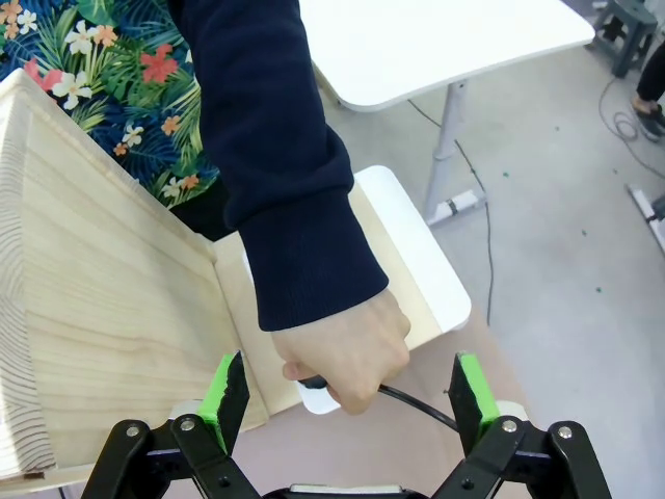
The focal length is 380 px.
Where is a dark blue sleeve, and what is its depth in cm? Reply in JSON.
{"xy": [275, 151], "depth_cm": 20.3}
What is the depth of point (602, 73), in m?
1.62
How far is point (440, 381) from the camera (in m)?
0.38
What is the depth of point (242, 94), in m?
0.20
